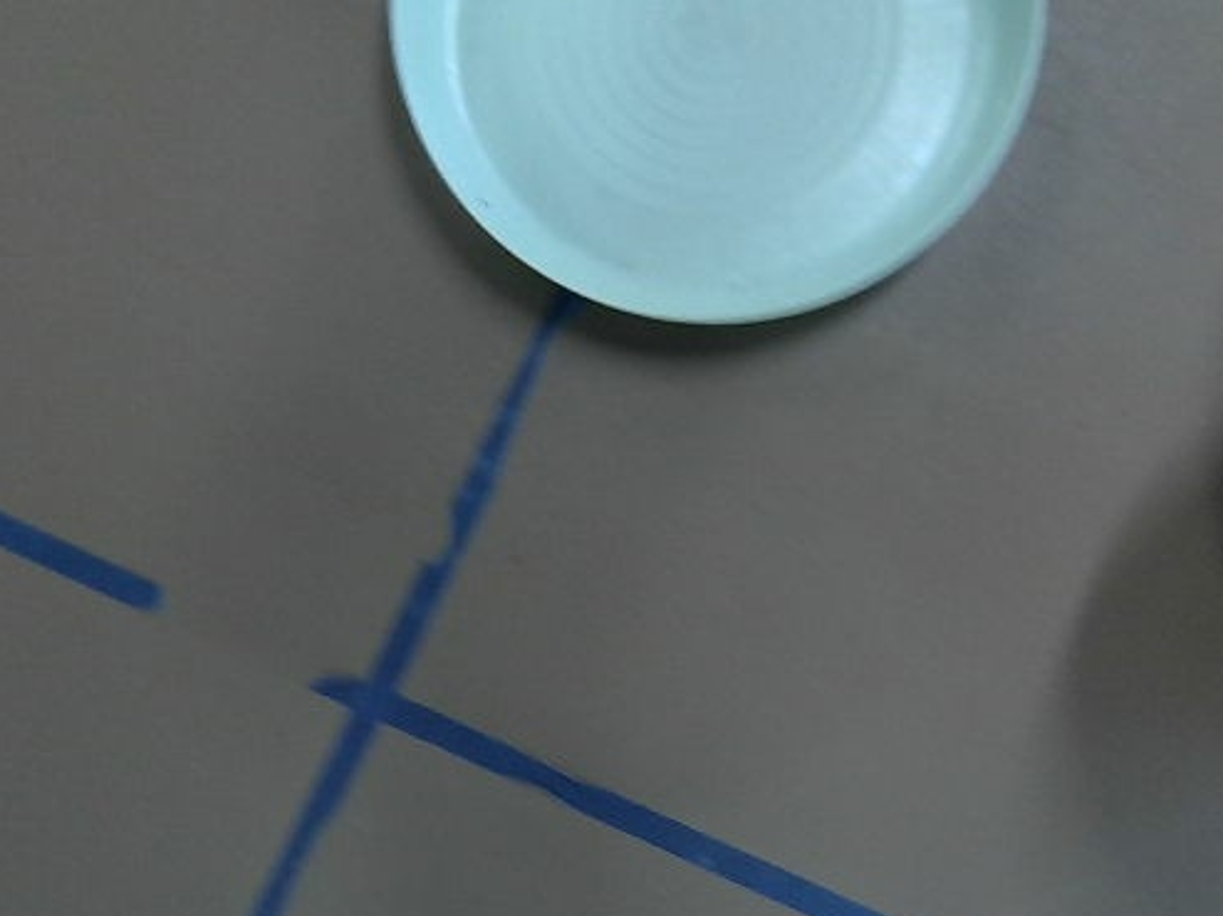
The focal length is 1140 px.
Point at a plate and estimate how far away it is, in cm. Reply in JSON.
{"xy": [696, 139], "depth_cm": 34.2}
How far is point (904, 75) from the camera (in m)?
0.342
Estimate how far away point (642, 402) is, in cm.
34.5
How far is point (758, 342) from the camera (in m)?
0.345
